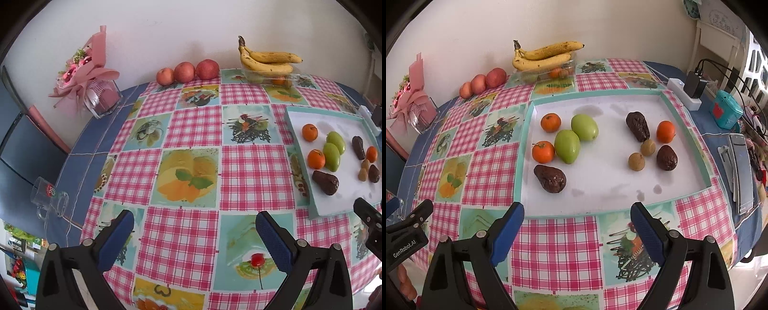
> How far back from the lens is the spot at pixel (671, 90)?
A: 11 centimetres
B: 6 centimetres
C: 18 centimetres
D: 30 centimetres
D
> Which is farther from the spot the photo was taken from, the spot at pixel (596, 105) or the spot at pixel (599, 147)?
A: the spot at pixel (596, 105)
B: the spot at pixel (599, 147)
A
> What's the distance to the spot at pixel (614, 171) from the camera position?
A: 13 centimetres
B: 22 centimetres
C: 8 centimetres
B
> Which of the spot at pixel (610, 191) or the spot at pixel (617, 60) is the shorter distance from the camera?
A: the spot at pixel (617, 60)
B: the spot at pixel (610, 191)
B
> How far is the spot at pixel (609, 112) from where the picture was taken?
A: 56 centimetres
B: 28 centimetres
B
